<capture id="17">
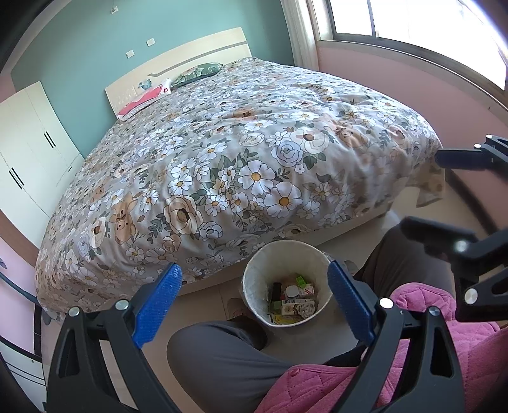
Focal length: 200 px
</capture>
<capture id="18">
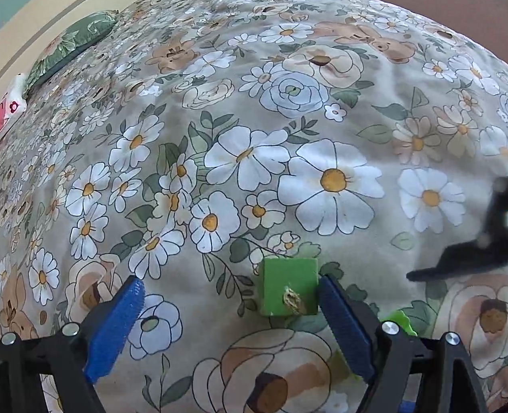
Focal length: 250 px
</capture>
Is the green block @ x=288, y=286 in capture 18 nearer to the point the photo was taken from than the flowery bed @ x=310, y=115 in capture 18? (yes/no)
yes
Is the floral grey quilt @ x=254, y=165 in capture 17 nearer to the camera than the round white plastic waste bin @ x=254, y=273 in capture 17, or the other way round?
the floral grey quilt
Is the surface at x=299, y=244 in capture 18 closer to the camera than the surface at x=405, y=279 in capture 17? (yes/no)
yes
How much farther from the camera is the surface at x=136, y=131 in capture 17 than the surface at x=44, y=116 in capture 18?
0.485 m
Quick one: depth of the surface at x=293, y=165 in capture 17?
0.393 m
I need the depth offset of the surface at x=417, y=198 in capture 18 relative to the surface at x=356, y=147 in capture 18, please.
-0.031 m
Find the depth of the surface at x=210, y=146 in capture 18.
0.216 m
